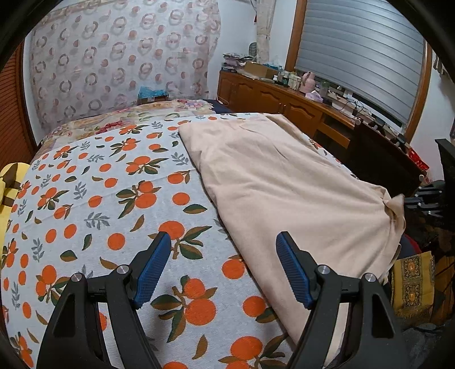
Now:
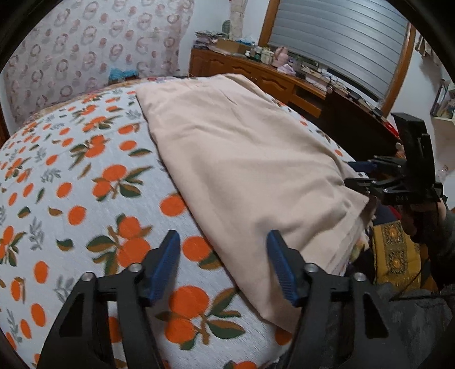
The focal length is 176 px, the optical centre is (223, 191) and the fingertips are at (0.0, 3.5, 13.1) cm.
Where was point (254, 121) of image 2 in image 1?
[303, 176]
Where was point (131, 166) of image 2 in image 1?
[188, 224]
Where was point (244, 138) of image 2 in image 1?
[294, 197]
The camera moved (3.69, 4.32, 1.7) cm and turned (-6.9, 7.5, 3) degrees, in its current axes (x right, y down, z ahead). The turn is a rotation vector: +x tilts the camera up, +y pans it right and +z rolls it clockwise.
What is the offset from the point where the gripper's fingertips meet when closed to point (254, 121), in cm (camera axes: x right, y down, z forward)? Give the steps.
In image 1: (303, 176)
Lens distortion: too large to triangulate
Depth ≈ 21.1 cm
Right of the camera ≈ 4.1 cm
Down from the camera ≈ -9.0 cm
From the fingertips = (right, down, depth) − fingertips = (4.1, -9.0, 21.1) − (0.0, 3.5, 13.1) = (4.1, -12.5, 8.0) cm
Between the fingers? no
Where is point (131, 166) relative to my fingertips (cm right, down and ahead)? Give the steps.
In image 1: (188, 224)
Lens distortion: too large to triangulate
Depth ≈ 16.9 cm
Right of the camera ≈ -9.8 cm
Down from the camera ≈ -2.7 cm
From the fingertips = (right, down, depth) − fingertips = (-9.8, -2.7, 16.9) − (0.0, 3.5, 13.1) = (-9.8, -6.2, 3.8) cm
Between the fingers? no
